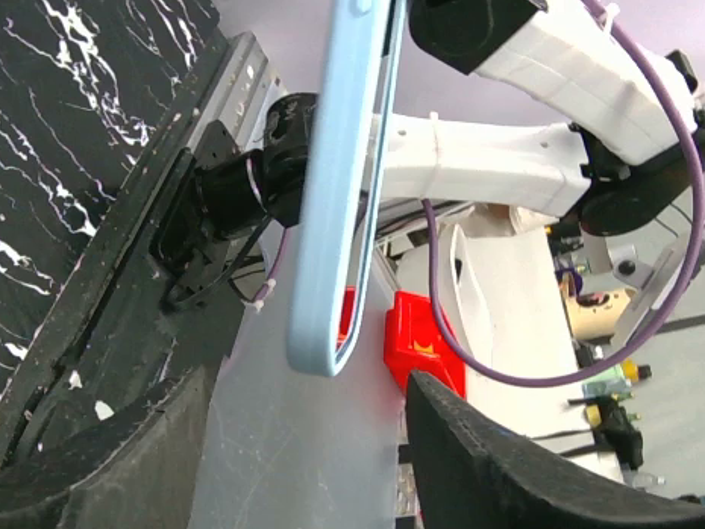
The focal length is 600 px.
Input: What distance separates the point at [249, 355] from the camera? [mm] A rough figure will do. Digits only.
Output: 526
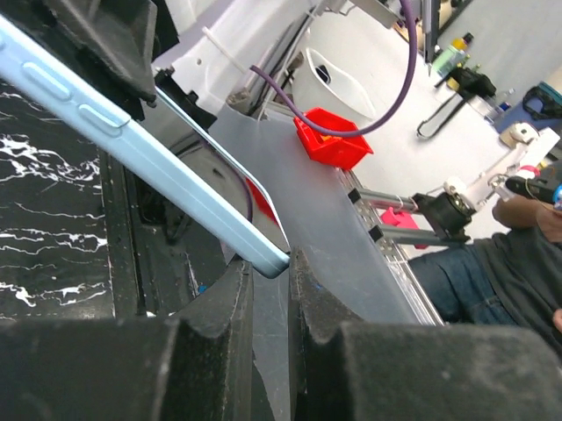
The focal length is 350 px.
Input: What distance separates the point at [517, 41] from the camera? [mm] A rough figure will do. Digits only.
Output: 2175
